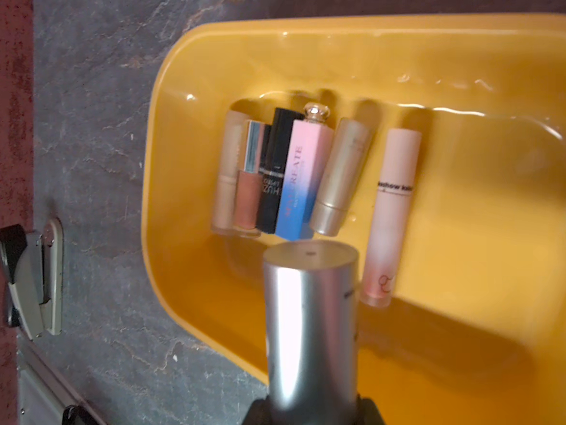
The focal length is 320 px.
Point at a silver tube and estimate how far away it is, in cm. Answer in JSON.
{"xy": [309, 270], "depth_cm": 6.9}
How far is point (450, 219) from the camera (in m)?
0.176
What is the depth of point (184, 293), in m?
0.219
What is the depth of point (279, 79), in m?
0.209
